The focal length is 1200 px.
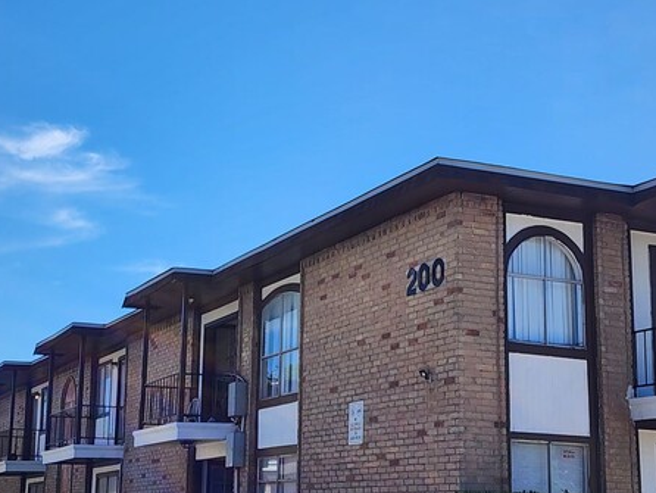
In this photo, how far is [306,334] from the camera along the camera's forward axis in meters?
20.0

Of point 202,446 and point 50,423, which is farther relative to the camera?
point 50,423

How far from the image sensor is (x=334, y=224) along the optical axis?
18.2 metres

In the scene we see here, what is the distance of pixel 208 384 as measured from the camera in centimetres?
2472

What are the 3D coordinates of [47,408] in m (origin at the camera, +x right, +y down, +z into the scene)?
(-8.11, 4.68, 34.39)

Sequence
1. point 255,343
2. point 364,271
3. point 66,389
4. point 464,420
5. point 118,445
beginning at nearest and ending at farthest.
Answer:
point 464,420, point 364,271, point 255,343, point 118,445, point 66,389

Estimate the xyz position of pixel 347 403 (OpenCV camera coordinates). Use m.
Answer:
(0.31, 2.42, 18.40)

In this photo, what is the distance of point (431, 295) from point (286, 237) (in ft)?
12.1

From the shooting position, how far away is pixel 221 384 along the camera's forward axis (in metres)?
24.2

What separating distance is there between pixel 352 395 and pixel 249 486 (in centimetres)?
399

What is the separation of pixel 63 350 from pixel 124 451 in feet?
17.0

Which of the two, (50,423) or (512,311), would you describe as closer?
(512,311)

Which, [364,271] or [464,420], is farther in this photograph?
[364,271]

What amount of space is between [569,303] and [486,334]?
163 cm

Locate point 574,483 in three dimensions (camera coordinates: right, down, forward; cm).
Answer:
(331, 319, 1616)

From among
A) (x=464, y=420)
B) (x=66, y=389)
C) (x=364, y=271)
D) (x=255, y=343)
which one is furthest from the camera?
(x=66, y=389)

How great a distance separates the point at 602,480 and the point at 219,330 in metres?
10.8

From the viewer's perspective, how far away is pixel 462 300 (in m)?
15.8

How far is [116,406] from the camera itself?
95.3 feet

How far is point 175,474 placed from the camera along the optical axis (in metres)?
24.5

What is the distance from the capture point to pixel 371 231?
18.4 metres

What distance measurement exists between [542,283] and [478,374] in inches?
71.8

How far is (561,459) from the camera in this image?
16145mm
